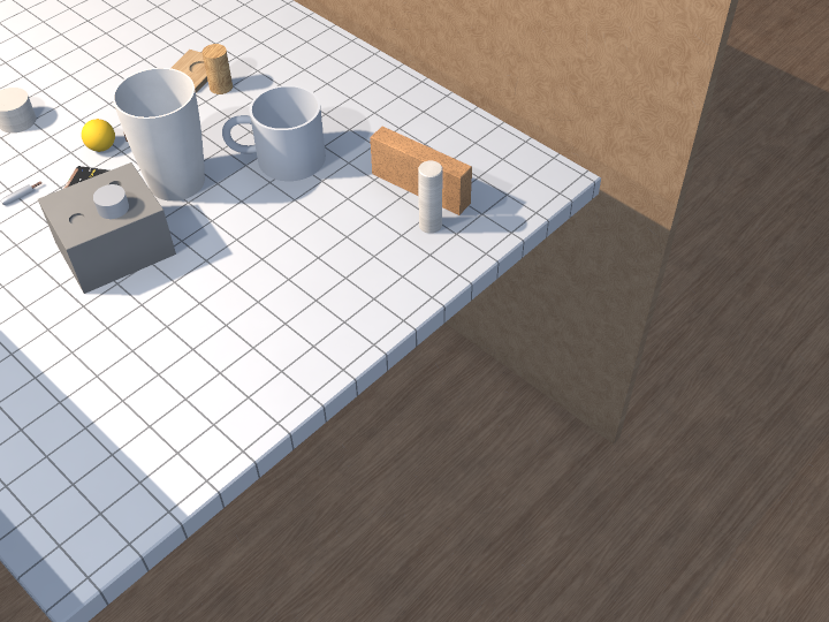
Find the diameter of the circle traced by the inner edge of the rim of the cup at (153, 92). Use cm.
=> ~8.5 centimetres.
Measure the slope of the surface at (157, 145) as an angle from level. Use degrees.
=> ~86°.
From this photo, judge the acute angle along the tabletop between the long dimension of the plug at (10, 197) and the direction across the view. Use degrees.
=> ~42°.
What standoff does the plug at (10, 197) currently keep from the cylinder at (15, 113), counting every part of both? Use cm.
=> ~11.0 centimetres.
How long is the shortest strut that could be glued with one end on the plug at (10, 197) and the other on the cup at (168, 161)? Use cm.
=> ~12.6 centimetres.
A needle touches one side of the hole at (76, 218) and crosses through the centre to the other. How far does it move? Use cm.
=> ~1.7 centimetres.
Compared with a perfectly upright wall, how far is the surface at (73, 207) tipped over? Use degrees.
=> ~89°.
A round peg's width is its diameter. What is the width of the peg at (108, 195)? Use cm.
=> ~3.3 centimetres.
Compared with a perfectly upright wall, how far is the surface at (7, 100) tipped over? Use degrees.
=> ~90°.
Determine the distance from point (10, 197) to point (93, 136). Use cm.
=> ~12.1 centimetres.
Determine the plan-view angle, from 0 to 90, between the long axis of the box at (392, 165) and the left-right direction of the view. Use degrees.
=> ~35°.
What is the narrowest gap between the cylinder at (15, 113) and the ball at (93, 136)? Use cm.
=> ~8.7 centimetres.
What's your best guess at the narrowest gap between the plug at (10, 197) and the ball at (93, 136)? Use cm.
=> ~7.0 centimetres.
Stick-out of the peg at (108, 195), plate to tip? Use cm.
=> ~1.9 centimetres.
